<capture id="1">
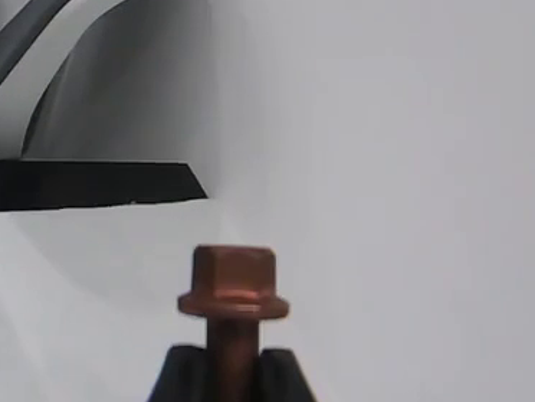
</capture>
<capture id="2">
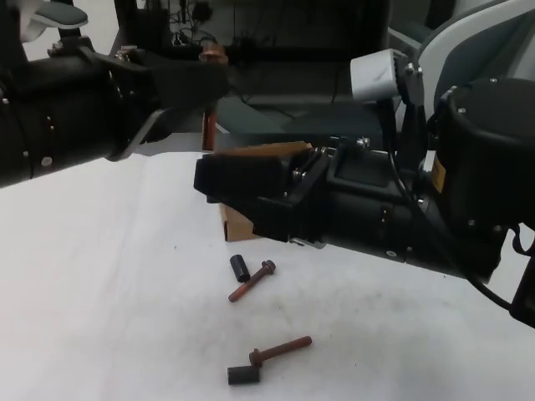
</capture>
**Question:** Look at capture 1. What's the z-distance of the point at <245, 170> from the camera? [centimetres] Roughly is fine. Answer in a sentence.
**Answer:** Seen from the camera, the point at <245, 170> lies at a depth of 63 centimetres.

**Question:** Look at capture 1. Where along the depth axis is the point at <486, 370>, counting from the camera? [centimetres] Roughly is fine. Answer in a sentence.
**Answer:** As far as I can tell, the point at <486, 370> is 52 centimetres from the camera.

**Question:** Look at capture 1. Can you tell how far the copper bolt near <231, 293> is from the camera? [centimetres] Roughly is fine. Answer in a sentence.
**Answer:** The copper bolt near <231, 293> lies at roughly 11 centimetres from the camera.

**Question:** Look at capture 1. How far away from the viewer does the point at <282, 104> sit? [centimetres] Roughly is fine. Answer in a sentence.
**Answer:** The camera sees the point at <282, 104> at a depth of 61 centimetres.

